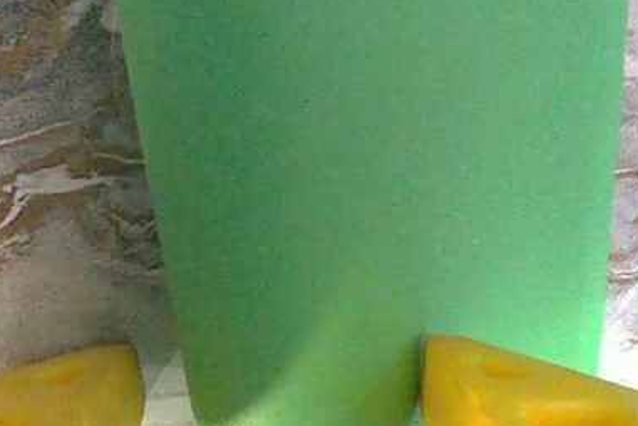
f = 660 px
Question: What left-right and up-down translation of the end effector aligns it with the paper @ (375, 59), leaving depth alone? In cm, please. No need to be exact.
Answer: 1 right, 4 up

